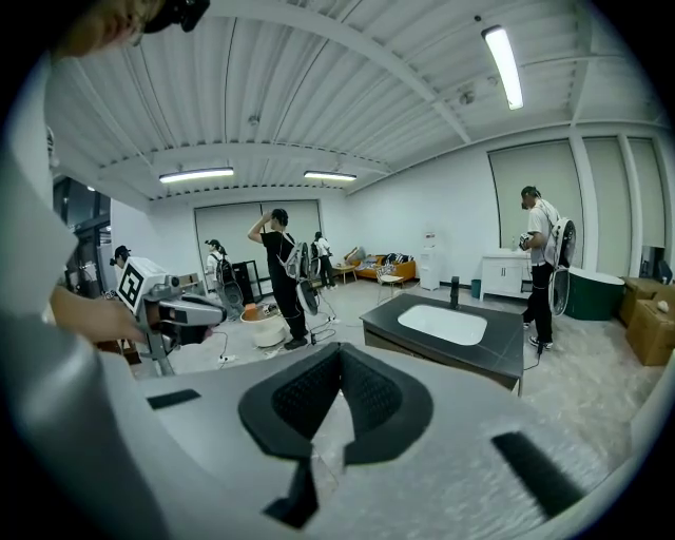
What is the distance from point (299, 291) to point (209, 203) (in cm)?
370.0

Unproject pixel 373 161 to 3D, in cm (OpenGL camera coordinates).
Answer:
(81.6, 234.6, -322.8)

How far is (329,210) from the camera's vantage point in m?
4.945

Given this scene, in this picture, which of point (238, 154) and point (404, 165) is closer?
point (238, 154)

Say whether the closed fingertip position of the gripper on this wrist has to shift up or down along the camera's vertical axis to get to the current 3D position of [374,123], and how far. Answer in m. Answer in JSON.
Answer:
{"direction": "up", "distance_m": 2.193}

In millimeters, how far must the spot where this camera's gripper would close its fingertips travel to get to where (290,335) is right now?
2267

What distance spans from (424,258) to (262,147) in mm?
3581

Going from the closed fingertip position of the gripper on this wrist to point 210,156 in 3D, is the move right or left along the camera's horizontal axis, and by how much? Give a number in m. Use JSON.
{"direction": "left", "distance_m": 1.850}

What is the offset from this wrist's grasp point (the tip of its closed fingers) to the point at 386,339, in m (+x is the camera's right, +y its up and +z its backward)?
(0.272, -0.353, -0.701)

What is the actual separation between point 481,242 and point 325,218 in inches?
160.91

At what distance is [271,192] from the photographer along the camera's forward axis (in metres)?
4.019

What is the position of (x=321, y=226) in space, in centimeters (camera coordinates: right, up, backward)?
(-52.9, 121.6, -491.9)

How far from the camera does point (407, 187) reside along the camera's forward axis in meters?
3.382

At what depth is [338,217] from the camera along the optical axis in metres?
5.101

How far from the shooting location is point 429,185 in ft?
9.635

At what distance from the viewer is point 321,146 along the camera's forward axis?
242.6 centimetres

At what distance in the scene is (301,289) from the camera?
174.6cm

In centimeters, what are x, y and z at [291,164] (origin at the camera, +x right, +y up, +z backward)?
(-96.4, 210.0, -293.7)

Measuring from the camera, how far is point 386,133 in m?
2.177

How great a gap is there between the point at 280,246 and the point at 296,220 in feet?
10.532

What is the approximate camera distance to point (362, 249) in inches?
196.61

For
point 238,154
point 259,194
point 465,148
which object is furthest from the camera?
point 259,194

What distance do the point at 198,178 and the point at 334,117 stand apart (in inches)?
117.72

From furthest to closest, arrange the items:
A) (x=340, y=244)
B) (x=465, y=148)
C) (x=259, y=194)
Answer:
(x=340, y=244), (x=259, y=194), (x=465, y=148)

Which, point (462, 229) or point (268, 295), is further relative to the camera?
point (268, 295)

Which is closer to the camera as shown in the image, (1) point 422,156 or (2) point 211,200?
(1) point 422,156

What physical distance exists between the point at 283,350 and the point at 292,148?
3.065 metres
